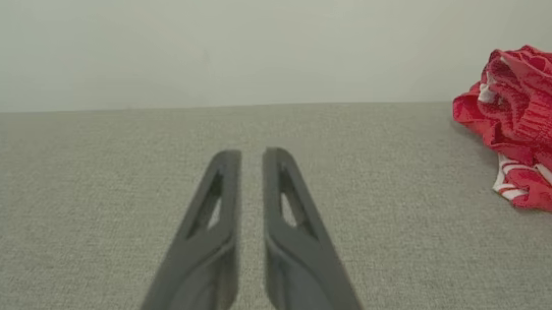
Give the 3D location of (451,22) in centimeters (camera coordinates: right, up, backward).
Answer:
(22.2, 16.9, -63.4)

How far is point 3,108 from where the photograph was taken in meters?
0.723

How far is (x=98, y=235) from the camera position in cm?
31.7

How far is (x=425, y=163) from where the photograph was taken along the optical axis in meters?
0.387

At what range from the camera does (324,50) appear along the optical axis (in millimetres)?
659

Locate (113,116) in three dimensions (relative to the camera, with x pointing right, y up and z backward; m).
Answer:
(-0.164, 0.040, -0.501)

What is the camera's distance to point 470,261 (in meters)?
0.291

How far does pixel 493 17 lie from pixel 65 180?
53.7 centimetres

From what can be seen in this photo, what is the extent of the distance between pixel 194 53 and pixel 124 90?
0.382 ft

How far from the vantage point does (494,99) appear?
0.409m

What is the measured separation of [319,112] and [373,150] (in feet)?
0.333

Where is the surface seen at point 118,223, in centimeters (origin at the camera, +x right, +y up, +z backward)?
(-10.3, -4.4, -32.7)

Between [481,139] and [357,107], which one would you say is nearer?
[481,139]

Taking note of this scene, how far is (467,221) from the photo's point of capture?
12.67 inches

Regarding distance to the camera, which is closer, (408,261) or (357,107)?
(408,261)

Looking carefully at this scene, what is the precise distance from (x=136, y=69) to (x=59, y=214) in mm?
386

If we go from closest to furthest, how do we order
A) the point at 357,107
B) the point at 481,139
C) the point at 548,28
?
1. the point at 481,139
2. the point at 357,107
3. the point at 548,28

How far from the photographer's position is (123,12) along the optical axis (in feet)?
2.140

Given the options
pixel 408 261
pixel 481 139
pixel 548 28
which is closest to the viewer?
pixel 408 261

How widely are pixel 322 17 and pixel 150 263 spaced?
1.452ft

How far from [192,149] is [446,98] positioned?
0.406m

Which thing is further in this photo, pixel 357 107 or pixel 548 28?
pixel 548 28

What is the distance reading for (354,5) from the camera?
24.83 inches
